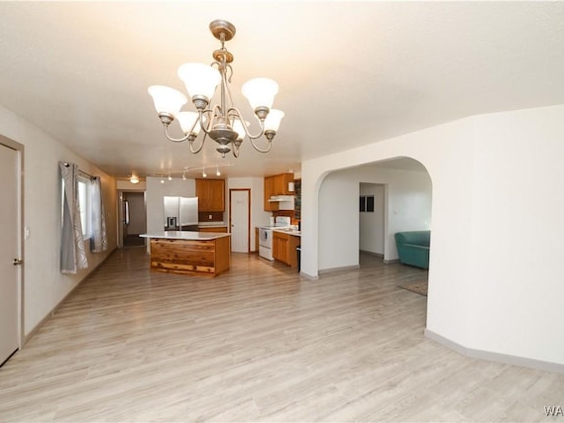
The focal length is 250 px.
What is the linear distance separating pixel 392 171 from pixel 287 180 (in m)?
2.65

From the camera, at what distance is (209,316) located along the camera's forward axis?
3.24 metres

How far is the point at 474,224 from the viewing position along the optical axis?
7.91 feet

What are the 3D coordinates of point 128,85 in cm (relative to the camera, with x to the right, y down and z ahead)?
(-109, -90, 179)

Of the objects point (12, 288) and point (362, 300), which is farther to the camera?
point (362, 300)

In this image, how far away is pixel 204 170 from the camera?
20.6 ft

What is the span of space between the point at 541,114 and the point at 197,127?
10.0 ft

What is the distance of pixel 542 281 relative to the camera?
2.24m

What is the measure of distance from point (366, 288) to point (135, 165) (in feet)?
17.6

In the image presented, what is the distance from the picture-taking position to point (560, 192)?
2155 millimetres

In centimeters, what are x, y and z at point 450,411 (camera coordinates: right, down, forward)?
(119, 141, 177)

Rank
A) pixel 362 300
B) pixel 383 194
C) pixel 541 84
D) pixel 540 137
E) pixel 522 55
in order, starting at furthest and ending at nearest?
pixel 383 194 → pixel 362 300 → pixel 540 137 → pixel 541 84 → pixel 522 55

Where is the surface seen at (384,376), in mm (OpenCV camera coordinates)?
(860, 1393, 2118)

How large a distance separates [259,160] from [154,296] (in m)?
2.97

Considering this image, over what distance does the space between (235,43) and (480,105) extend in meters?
2.08

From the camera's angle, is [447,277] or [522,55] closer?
[522,55]

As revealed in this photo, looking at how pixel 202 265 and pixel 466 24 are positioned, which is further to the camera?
pixel 202 265

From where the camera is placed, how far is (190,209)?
7.47 metres

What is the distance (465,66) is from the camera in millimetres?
1524

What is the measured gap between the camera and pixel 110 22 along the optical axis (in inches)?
46.1

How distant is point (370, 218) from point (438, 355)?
5186mm

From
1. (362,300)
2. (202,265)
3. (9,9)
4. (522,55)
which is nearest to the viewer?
(9,9)

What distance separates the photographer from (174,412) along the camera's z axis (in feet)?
5.68
